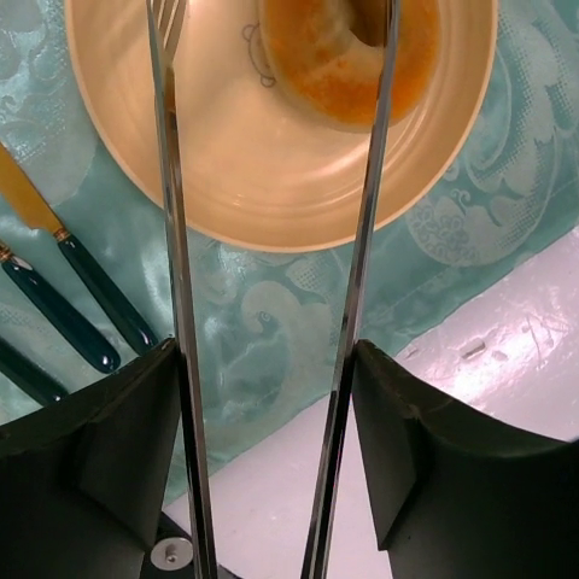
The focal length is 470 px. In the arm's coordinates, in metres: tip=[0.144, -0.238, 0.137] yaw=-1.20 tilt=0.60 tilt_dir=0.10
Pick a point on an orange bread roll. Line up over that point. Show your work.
Orange bread roll: at (323, 45)
Where the gripper would land: (234, 259)
Offset right in the image ≈ 0.039 m
Offset up in the image ≈ 0.103 m
Image right, in the arm's axes = (cos(yaw), sin(yaw)) = (cos(-1.20), sin(-1.20)) = (0.362, -0.932)
Image up, in the arm's axes = (-sin(yaw), cos(yaw)) = (0.932, 0.362)
Move = offset right × image right + offset up × image up = 0.039 × (0.362, -0.932) + 0.103 × (0.932, 0.362) = (0.110, 0.001) m
New position = tip + move = (0.144, -0.238) + (0.110, 0.001) = (0.254, -0.237) m
Length of the move = √(0.110² + 0.001²) = 0.110 m
Lined up before the move (within 0.02 m)? 0.110 ≥ 0.02, so no
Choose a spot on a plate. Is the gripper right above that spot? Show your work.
Plate: at (273, 180)
Where the gripper would land: (234, 259)
Offset right in the image ≈ 0.022 m
Offset up in the image ≈ 0.043 m
Image right, in the arm's axes = (cos(yaw), sin(yaw)) = (cos(-1.20), sin(-1.20)) = (0.362, -0.932)
Image up, in the arm's axes = (-sin(yaw), cos(yaw)) = (0.932, 0.362)
Move = offset right × image right + offset up × image up = 0.022 × (0.362, -0.932) + 0.043 × (0.932, 0.362) = (0.048, -0.005) m
New position = tip + move = (0.144, -0.238) + (0.048, -0.005) = (0.192, -0.243) m
Length of the move = √(0.048² + (-0.005)²) = 0.048 m
Lined up (within 0.02 m)? 0.048 ≥ 0.02, so no
